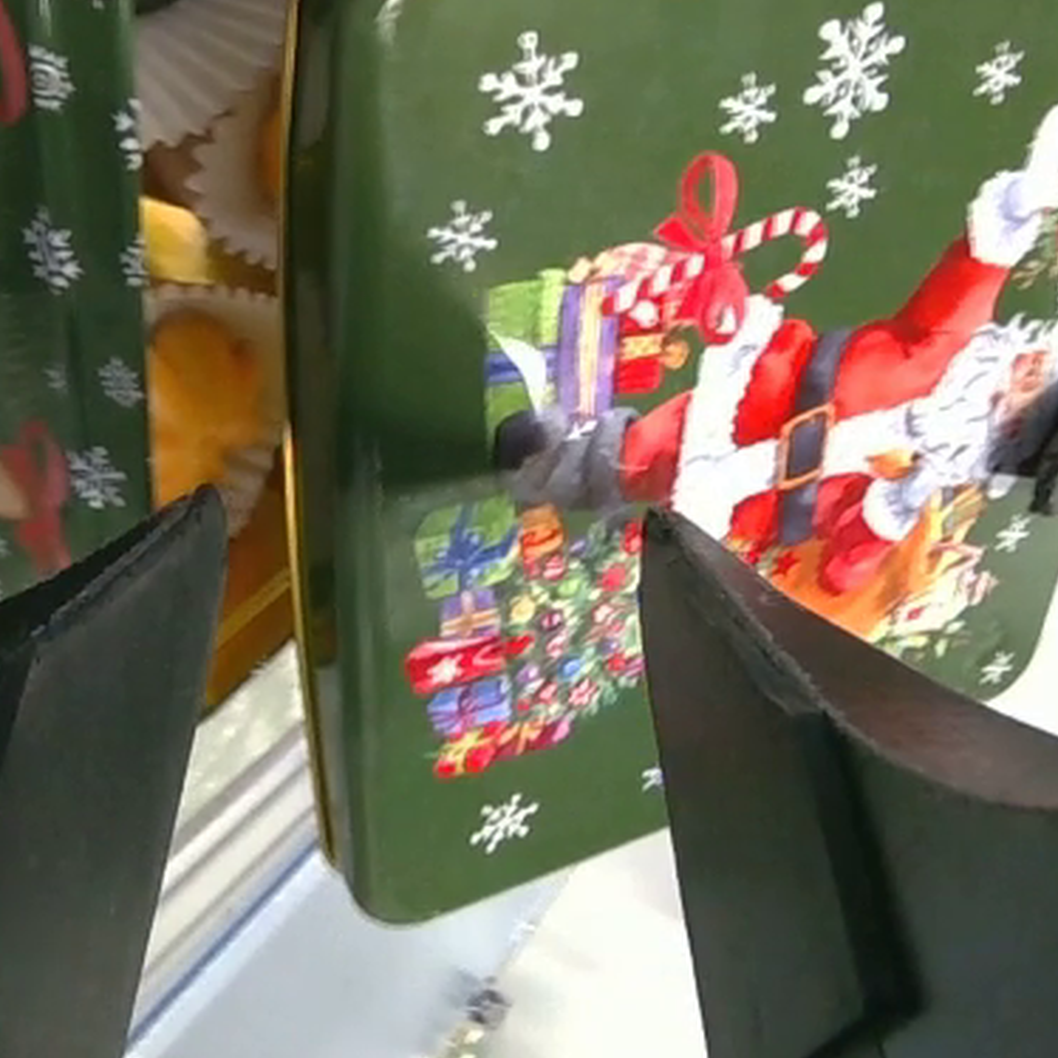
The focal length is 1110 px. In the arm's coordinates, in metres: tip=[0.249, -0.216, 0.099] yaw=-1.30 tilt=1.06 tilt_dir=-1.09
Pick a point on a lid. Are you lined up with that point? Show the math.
Lid: pixel (739, 205)
Spot straight below the gripper: (398, 511)
Gap right in the picture ≈ 0.052 m
Gap up in the picture ≈ 0.029 m
Picture right, in the arm's axes = (cos(yaw), sin(yaw)) = (cos(-1.30), sin(-1.30)) = (0.267, -0.964)
Picture up, in the arm's axes = (-sin(yaw), cos(yaw)) = (0.964, 0.267)
Move = gap right · picture right + gap up · picture up = 0.052 · (0.267, -0.964) + 0.029 · (0.964, 0.267) = (0.042, -0.042) m
Target = tip + move = (0.249, -0.216) + (0.042, -0.042) = (0.291, -0.258) m
Length of the move = √(0.042² + (-0.042)²) = 0.059 m
Lined up (within 0.02 m)? 0.059 ≥ 0.02, so no
